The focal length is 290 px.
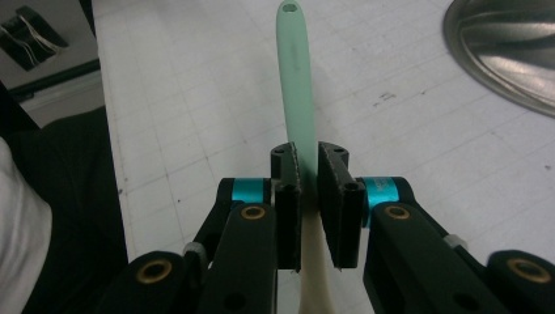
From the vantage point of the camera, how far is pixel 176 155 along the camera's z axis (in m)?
0.164

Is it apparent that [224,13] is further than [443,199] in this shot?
Yes

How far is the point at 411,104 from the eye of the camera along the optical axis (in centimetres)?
16.4

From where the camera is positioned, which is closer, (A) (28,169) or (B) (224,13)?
(B) (224,13)

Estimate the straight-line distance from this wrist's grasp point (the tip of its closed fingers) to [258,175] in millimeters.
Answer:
42

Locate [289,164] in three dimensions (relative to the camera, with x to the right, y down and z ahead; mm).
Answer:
(4, 2, 89)

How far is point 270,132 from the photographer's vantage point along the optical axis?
0.165 metres

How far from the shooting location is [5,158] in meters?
0.238

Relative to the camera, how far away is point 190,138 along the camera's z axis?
169 mm

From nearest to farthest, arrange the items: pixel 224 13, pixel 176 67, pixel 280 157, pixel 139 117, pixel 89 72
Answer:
pixel 280 157
pixel 139 117
pixel 176 67
pixel 224 13
pixel 89 72

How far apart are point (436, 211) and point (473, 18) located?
0.484 feet

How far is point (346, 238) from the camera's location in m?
0.076

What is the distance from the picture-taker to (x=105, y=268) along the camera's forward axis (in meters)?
0.241

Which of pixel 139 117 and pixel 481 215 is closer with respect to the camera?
pixel 481 215

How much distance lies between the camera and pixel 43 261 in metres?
0.211

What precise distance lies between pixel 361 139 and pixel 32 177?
28.8cm

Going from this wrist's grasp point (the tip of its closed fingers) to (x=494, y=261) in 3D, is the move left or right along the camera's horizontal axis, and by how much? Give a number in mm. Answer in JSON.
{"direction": "right", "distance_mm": 32}

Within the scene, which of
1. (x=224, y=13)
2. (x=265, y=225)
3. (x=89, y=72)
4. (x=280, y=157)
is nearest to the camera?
(x=265, y=225)

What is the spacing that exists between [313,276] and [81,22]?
6.111 feet

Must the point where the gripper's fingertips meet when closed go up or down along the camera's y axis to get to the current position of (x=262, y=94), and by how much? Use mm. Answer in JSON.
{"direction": "up", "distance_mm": 46}

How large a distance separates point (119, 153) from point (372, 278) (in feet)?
0.513

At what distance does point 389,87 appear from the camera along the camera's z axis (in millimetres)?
173

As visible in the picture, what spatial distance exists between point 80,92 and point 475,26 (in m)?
1.366

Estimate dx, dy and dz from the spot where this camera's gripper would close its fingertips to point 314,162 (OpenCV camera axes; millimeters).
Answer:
(5, -4, -7)

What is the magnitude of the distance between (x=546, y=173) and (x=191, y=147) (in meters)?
0.180

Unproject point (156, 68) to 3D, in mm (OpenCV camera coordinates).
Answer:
(-89, -65, 209)

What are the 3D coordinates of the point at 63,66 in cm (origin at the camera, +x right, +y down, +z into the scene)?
(-96.5, -40.8, 127.3)
